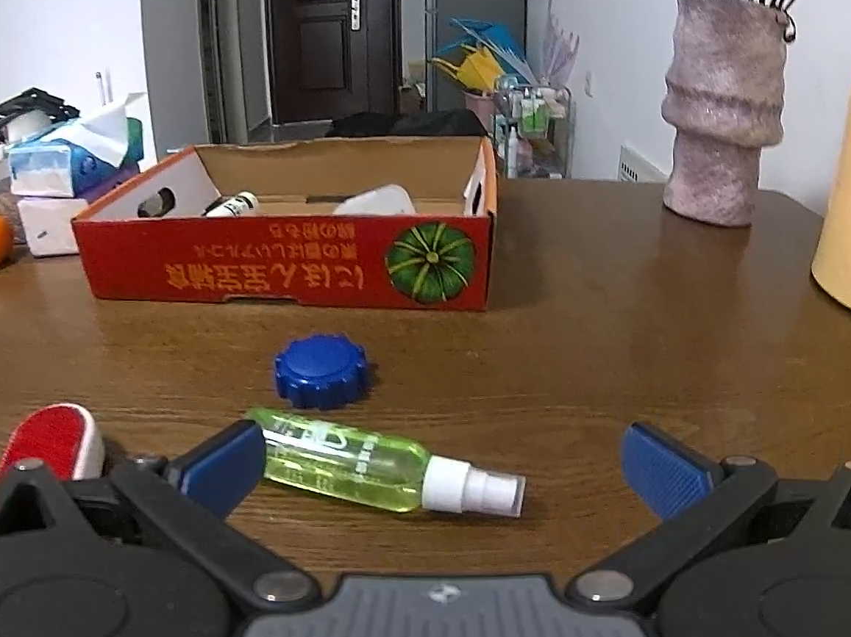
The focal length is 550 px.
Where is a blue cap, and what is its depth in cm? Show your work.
Pixel: (321, 371)
Endpoints: (274, 372), (371, 372)
Size in the image = 371 − 274 = 97 px
Actual size ≈ 5.4 cm
Depth = focal length × actual size ÷ size in the image = 550 × 5.4 ÷ 97 = 30.6 cm
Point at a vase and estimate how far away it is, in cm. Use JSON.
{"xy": [724, 112], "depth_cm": 46.2}
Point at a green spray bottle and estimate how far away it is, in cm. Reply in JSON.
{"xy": [364, 461], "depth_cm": 21.6}
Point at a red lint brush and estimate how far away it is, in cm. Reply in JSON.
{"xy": [51, 439], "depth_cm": 21.0}
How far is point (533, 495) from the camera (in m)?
0.23
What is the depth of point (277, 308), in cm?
37.5
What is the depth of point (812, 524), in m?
0.06
